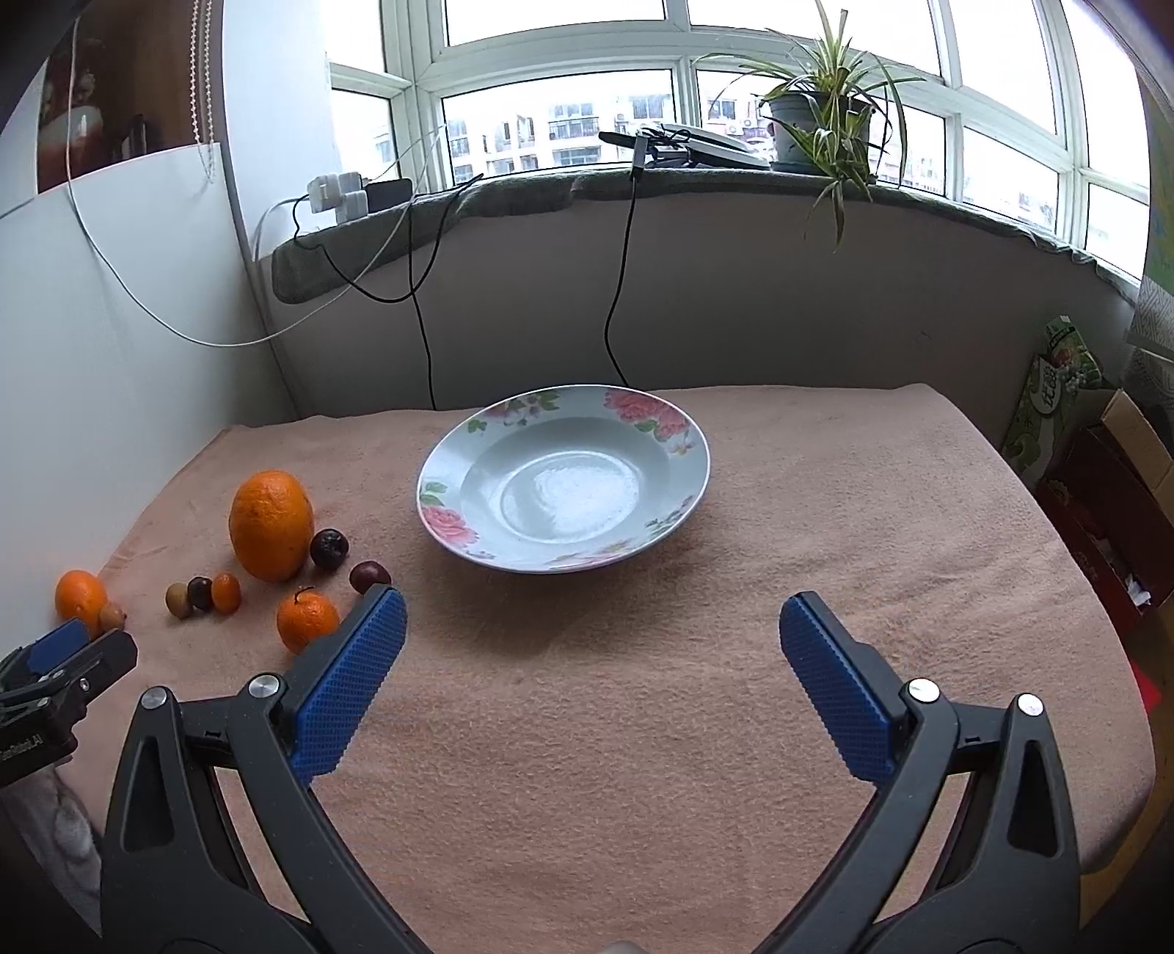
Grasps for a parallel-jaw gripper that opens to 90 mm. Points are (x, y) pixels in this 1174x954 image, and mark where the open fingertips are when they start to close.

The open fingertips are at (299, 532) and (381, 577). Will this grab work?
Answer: No

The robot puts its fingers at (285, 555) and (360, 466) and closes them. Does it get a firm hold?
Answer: No

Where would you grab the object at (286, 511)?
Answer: [[241, 575], [316, 484]]

